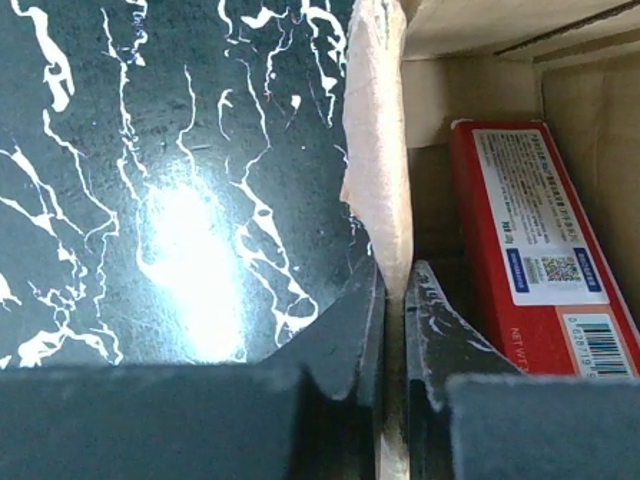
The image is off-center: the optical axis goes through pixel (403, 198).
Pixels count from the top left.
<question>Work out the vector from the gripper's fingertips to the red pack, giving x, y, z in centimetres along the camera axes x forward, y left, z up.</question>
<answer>(5.4, -5.7, -2.2)</answer>
